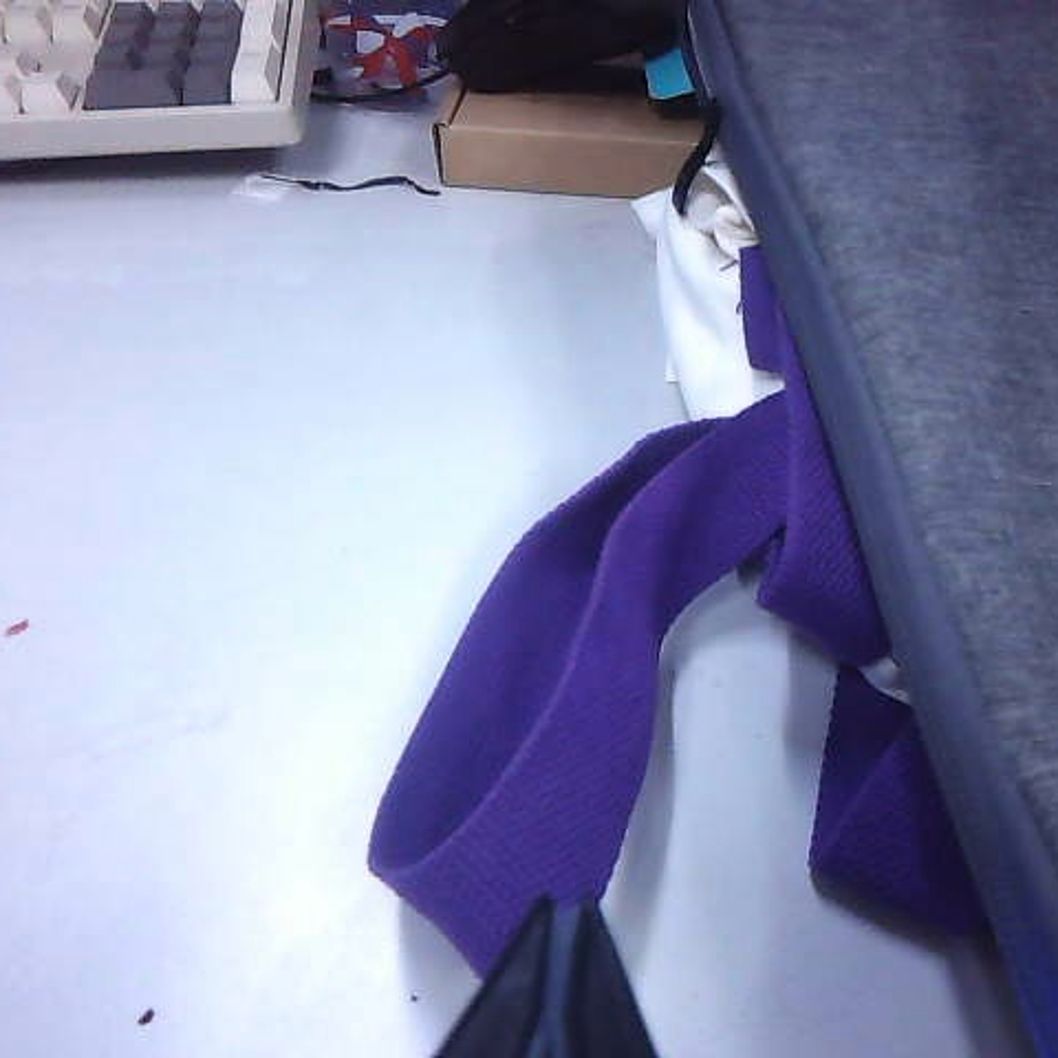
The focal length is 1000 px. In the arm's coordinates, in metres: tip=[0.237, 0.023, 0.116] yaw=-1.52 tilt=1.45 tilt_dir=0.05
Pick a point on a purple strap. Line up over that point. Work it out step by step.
Purple strap: pixel (583, 686)
Spot straight below the gripper: below the image
Offset right in the image ≈ -0.006 m
Offset up in the image ≈ 0.092 m
Image right, in the arm's axes = (cos(yaw), sin(yaw)) = (cos(-1.52), sin(-1.52)) = (0.051, -0.999)
Image up, in the arm's axes = (-sin(yaw), cos(yaw)) = (0.999, 0.051)
Move = offset right × image right + offset up × image up = -0.006 × (0.051, -0.999) + 0.092 × (0.999, 0.051) = (0.092, 0.011) m
Goal = tip + move = (0.237, 0.023) + (0.092, 0.011) = (0.329, 0.034) m
Distance to move = √(0.092² + 0.011²) = 0.093 m
Lined up already (within 0.02 m)? 0.093 ≥ 0.02, so no
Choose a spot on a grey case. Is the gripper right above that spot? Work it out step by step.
Grey case: pixel (1043, 441)
Spot straight below the gripper: below the image
Offset right in the image ≈ 0.086 m
Offset up in the image ≈ 0.124 m
Image right, in the arm's axes = (cos(yaw), sin(yaw)) = (cos(-1.52), sin(-1.52)) = (0.051, -0.999)
Image up, in the arm's axes = (-sin(yaw), cos(yaw)) = (0.999, 0.051)
Move = offset right × image right + offset up × image up = 0.086 × (0.051, -0.999) + 0.124 × (0.999, 0.051) = (0.128, -0.080) m
Goal = tip + move = (0.237, 0.023) + (0.128, -0.080) = (0.365, -0.057) m
Distance to move = √(0.128² + (-0.080)²) = 0.151 m
Lined up (within 0.02 m)? 0.151 ≥ 0.02, so no
